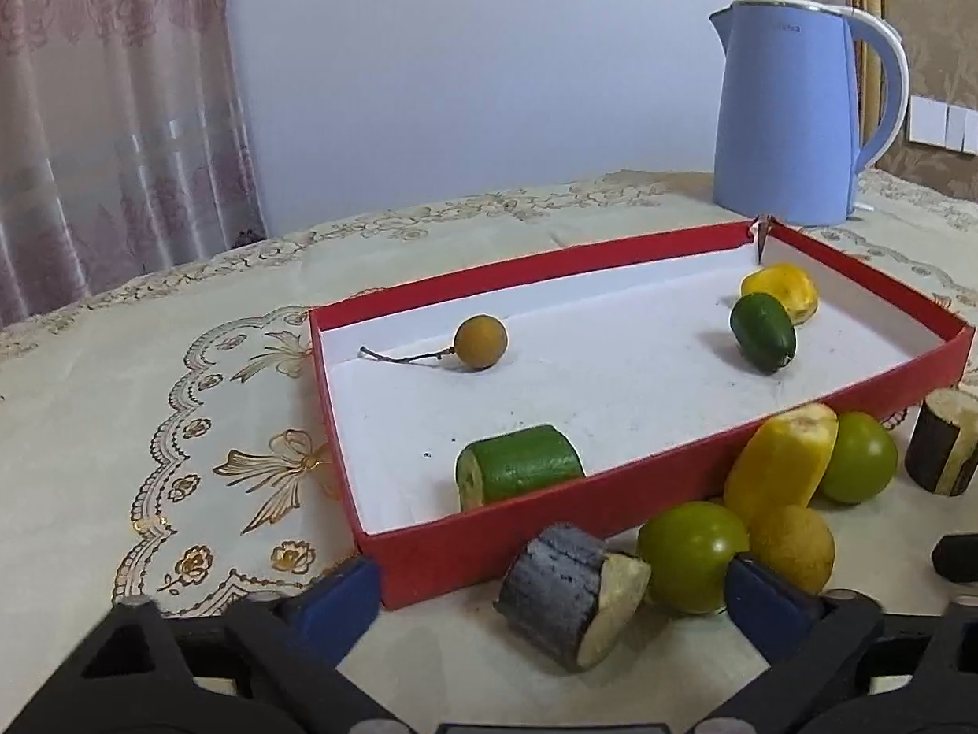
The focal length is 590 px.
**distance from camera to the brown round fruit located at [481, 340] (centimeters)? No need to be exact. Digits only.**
29

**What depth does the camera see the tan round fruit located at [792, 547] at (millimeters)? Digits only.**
165

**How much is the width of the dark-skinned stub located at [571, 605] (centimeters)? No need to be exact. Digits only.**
4

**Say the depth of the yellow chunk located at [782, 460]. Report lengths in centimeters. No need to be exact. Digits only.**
18

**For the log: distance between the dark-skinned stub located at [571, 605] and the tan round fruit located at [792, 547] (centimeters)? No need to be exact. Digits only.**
7

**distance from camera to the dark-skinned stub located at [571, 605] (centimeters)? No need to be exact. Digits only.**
15

